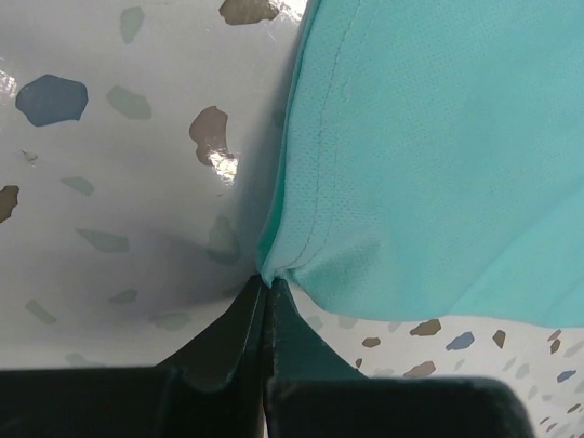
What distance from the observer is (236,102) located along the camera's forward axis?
0.388 feet

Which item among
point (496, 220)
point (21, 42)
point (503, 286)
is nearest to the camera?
point (21, 42)

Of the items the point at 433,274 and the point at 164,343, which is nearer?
the point at 164,343

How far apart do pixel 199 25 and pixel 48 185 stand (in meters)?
0.057

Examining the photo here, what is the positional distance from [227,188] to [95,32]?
5.4 centimetres

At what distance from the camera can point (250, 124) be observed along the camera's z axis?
12.3cm

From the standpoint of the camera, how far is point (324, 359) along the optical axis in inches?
3.11

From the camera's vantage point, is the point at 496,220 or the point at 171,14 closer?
the point at 171,14

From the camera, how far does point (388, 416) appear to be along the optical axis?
0.031 meters

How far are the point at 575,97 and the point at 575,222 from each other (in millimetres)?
70

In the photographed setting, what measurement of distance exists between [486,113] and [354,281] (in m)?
0.078

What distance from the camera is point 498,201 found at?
0.174 metres

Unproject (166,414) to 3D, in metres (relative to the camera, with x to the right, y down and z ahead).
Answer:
(-0.011, 0.017, 0.037)

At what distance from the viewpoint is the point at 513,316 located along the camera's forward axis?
22.0 cm

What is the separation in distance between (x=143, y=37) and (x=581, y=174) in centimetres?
18.9

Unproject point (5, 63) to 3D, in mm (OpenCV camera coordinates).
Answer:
(-65, -35, 94)

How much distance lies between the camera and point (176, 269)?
136mm

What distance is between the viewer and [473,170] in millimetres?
161

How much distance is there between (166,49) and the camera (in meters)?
0.105

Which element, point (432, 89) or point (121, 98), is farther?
point (432, 89)

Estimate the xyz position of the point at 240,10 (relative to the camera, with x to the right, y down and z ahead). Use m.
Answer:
(-0.013, -0.054, 0.108)

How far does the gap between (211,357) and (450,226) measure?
0.401ft

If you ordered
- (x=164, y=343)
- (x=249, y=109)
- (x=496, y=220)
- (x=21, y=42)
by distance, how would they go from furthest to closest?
(x=496, y=220) > (x=164, y=343) > (x=249, y=109) > (x=21, y=42)
